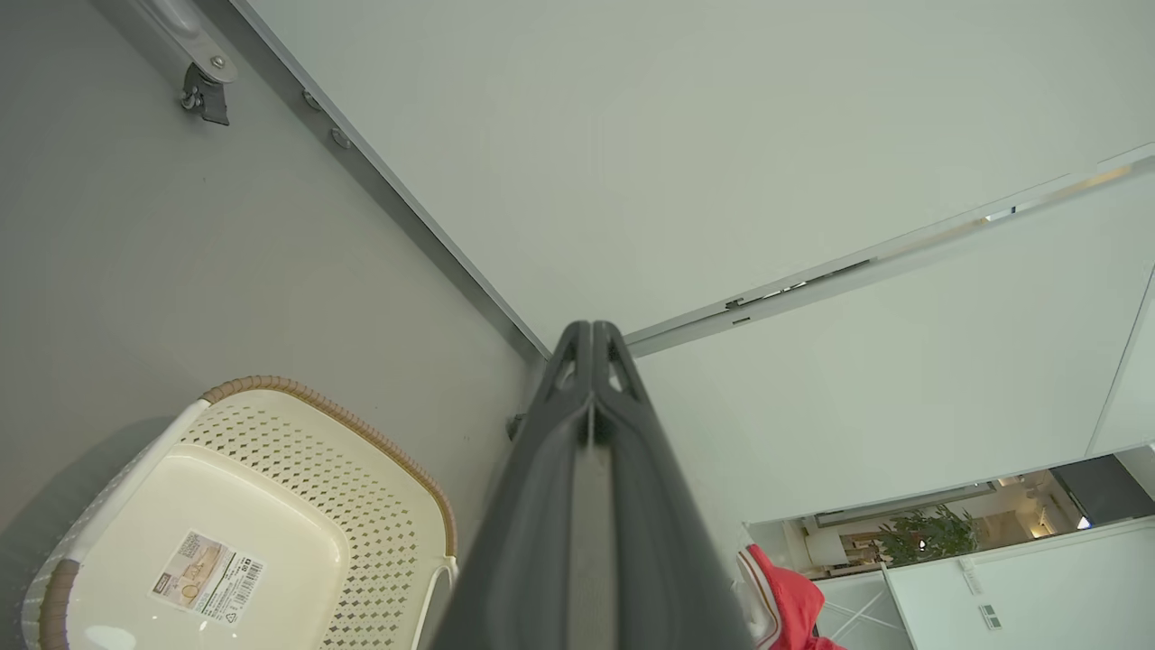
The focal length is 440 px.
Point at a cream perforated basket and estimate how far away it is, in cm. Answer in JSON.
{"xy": [274, 513], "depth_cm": 45.6}
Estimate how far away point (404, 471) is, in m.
0.452
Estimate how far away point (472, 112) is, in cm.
63.6
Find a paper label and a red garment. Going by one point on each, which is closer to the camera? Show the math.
Paper label: at (210, 579), depth ~ 38.9 cm
Red garment: at (799, 598), depth ~ 53.6 cm
Compare the depths: 38.9 < 53.6
Closer to the camera: paper label
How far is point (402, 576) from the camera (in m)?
0.471
